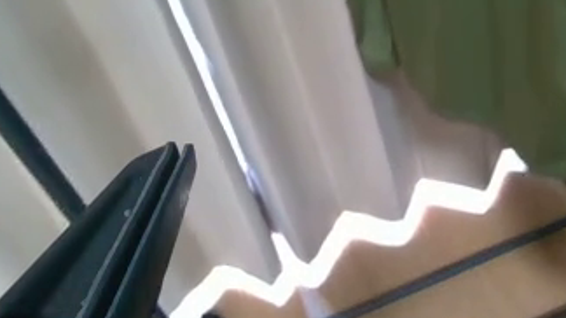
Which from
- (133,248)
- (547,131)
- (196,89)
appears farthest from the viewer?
(196,89)

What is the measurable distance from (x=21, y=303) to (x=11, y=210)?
0.811 metres

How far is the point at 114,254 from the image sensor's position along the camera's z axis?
0.395 ft

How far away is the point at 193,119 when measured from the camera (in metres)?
0.801

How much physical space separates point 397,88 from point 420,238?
1.015 feet

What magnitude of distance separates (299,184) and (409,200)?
8.70 inches

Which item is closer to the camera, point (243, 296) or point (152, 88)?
point (152, 88)

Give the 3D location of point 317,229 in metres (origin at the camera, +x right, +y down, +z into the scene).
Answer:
(0.064, 0.126, 1.019)

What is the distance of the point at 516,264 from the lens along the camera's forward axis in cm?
92.9

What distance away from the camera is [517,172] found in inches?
41.57

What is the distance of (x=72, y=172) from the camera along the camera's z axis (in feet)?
2.652

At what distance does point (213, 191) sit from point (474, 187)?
48.2 cm

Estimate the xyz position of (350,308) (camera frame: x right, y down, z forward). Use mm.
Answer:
(116, 254, 958)

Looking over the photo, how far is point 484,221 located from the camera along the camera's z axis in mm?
1006

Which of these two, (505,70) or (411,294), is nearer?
(505,70)

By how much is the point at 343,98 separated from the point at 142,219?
73.8cm

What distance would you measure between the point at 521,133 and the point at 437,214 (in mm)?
457

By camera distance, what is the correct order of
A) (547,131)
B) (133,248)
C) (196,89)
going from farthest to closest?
(196,89) > (547,131) > (133,248)

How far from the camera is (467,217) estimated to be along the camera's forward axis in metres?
1.021

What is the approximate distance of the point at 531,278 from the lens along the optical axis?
90.3 centimetres

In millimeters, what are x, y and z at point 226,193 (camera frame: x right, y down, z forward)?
(-83, 52, 890)

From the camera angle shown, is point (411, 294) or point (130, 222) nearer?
point (130, 222)

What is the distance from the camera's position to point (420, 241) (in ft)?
3.326
